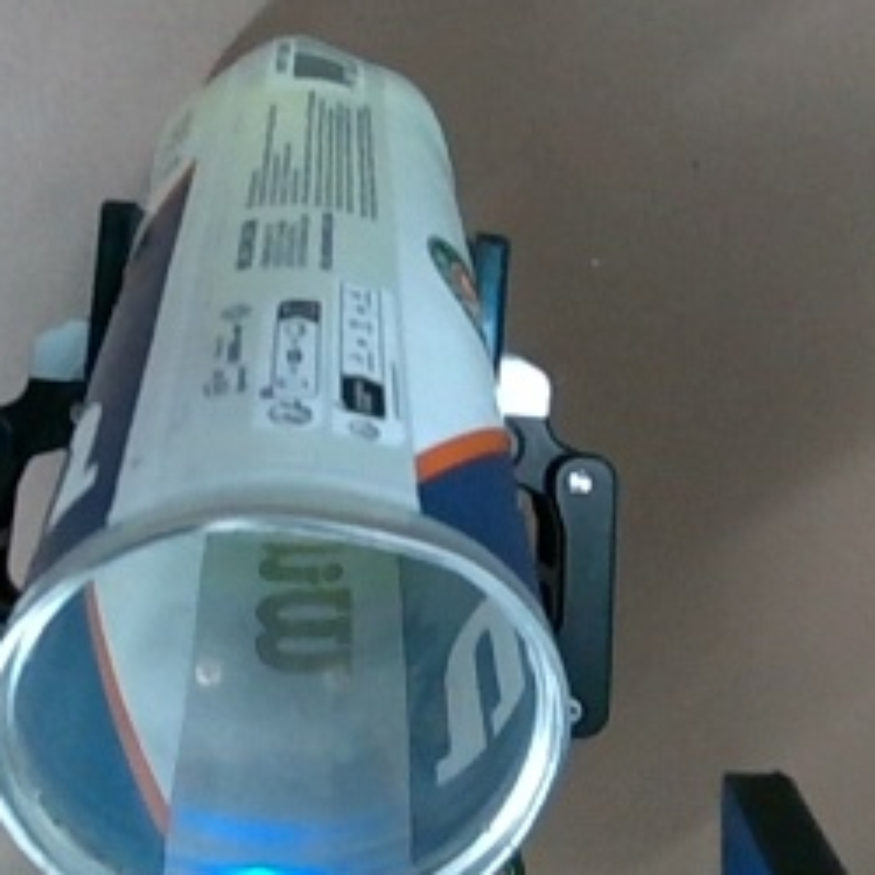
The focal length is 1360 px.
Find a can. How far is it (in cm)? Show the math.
Pixel: (348, 764)
Endpoints: (76, 437), (535, 587)
Span in the image = √((535 − 76)² + (587 − 437)²) = 483 px
Physical span ≈ 6.8 cm
Depth = focal length × physical span ÷ span in the image = 1360 × 6.8 ÷ 483 = 19.1 cm
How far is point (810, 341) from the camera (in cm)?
38.1
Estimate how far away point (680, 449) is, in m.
0.397
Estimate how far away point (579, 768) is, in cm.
45.2
